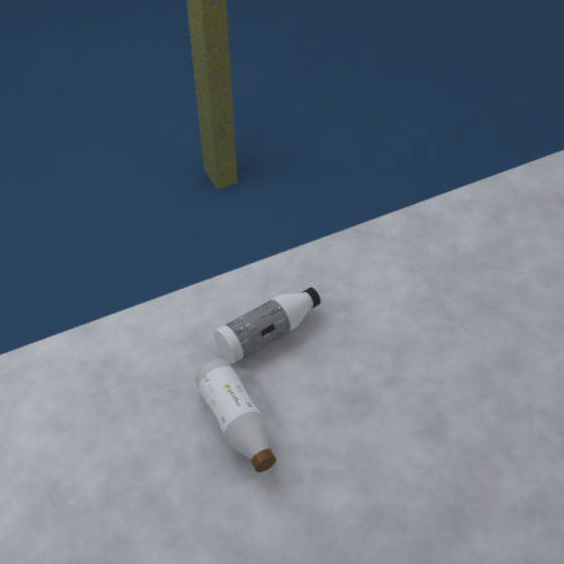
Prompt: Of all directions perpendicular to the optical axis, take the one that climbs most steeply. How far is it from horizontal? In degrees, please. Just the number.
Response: 42

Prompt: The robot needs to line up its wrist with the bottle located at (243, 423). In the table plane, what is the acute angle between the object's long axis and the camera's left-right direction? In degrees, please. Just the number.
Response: 61

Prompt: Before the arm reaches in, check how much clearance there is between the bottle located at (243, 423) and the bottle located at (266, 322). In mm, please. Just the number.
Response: 11

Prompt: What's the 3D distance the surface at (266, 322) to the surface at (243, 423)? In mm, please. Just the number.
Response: 171

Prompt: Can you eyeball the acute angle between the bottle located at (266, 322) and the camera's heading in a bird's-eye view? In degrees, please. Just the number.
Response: 54

